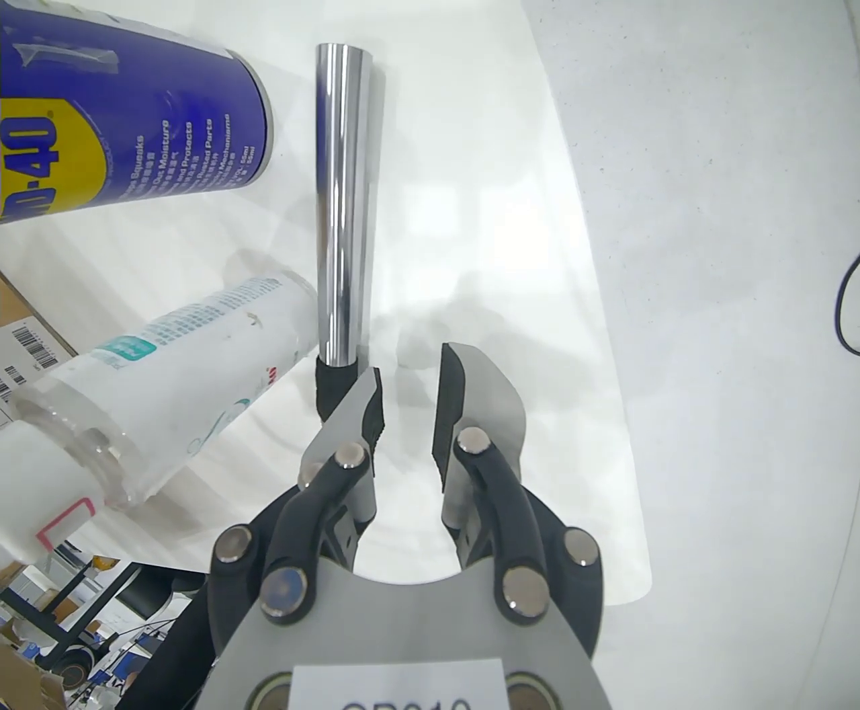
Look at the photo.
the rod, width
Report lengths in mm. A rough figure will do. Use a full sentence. To grasp the rod, the gripper must open about 17 mm.
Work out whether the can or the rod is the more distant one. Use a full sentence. Between the can and the rod, the more distant from the lens is the rod.
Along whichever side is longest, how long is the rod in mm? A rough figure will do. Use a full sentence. From one end to the other, the rod is roughly 108 mm.
